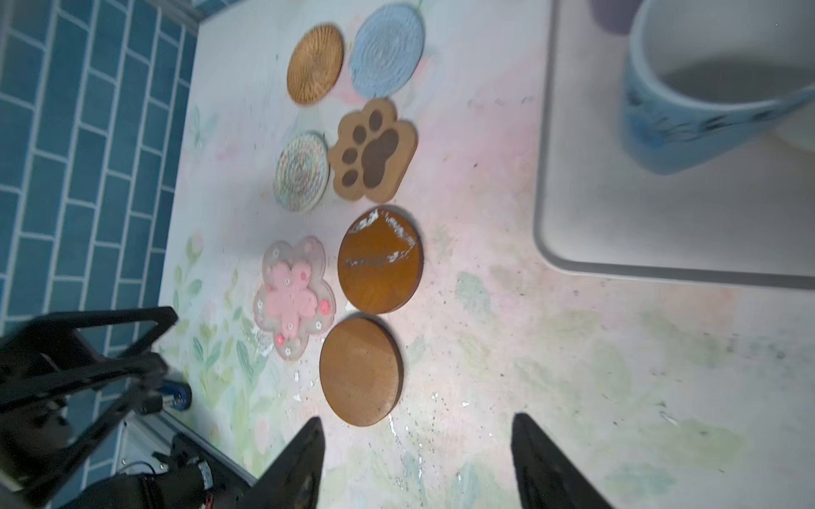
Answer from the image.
Query: To line the hand up with the tray at (x=714, y=223), how far left or right, and how far up or down (m)?
Result: Right by 0.212 metres / up by 0.023 metres
Query: How far does the camera sit from the tray at (x=714, y=223) (m)?
Result: Roughly 0.200 metres
